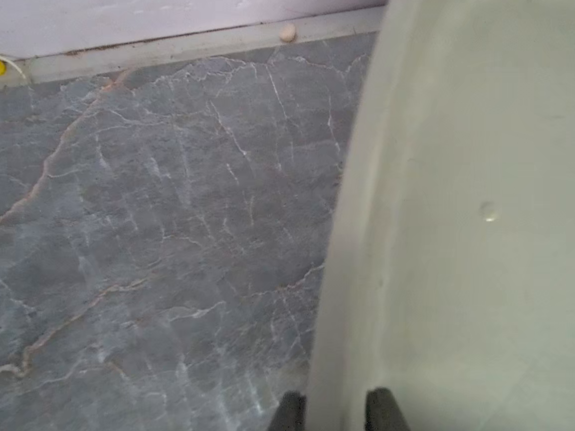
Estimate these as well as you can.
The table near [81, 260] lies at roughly 7 inches from the camera.
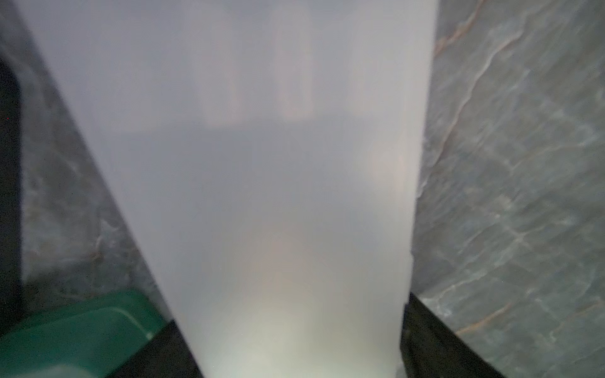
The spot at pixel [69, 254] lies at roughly 3 inches from the camera.
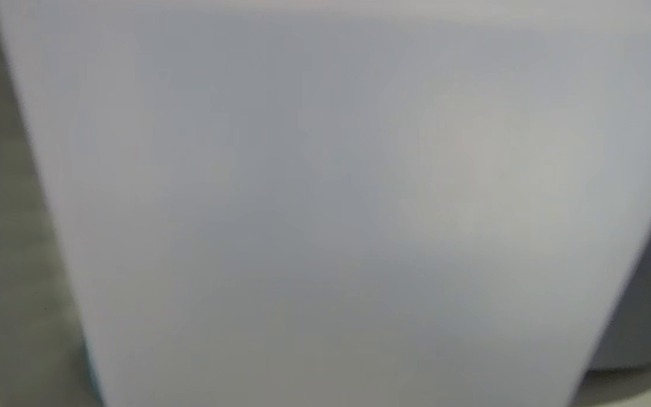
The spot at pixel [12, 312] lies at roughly 7 inches from the camera.
